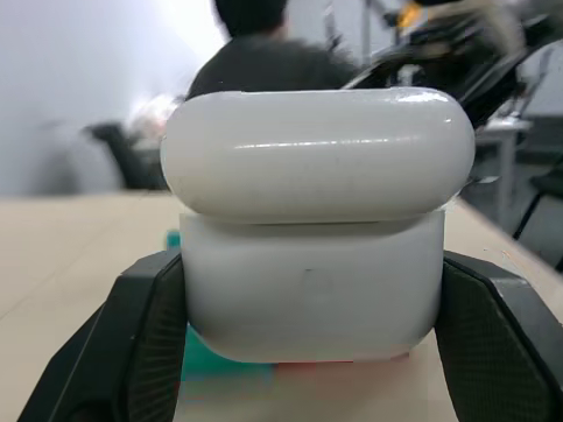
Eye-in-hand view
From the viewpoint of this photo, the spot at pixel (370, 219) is 8.0 cm away.
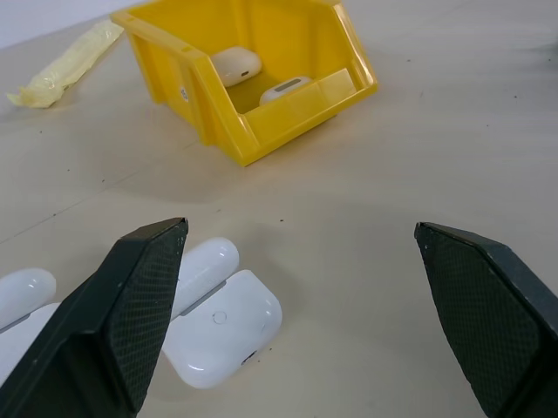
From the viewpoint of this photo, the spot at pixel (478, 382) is 7.1 cm away.
